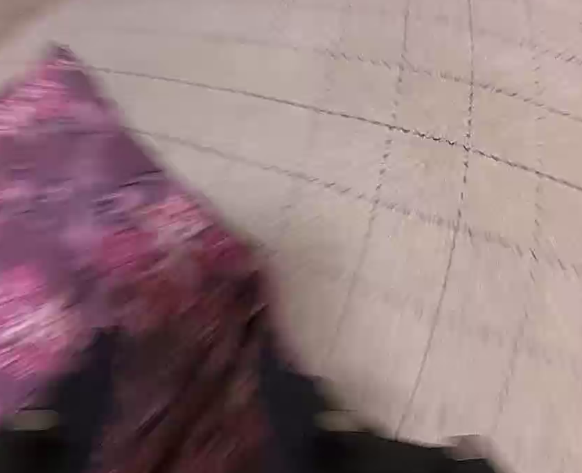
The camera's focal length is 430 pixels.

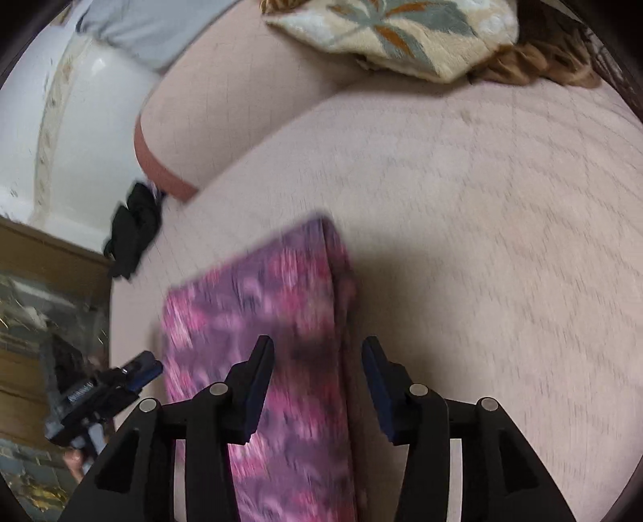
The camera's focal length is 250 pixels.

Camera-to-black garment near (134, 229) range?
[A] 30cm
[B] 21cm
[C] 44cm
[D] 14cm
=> [C] 44cm
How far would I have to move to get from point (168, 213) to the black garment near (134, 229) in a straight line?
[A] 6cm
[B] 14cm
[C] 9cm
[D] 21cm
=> [C] 9cm
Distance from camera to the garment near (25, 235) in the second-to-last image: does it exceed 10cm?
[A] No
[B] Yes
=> [B] Yes
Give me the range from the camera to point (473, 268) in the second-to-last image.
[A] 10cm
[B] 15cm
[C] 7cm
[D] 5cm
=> [B] 15cm
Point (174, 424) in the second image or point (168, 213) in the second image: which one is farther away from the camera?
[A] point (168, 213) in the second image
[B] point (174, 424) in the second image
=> [A] point (168, 213) in the second image
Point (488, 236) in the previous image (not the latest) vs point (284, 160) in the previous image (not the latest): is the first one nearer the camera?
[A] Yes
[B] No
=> [A] Yes
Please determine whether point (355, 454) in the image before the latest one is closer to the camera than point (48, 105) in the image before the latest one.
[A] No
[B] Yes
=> [B] Yes
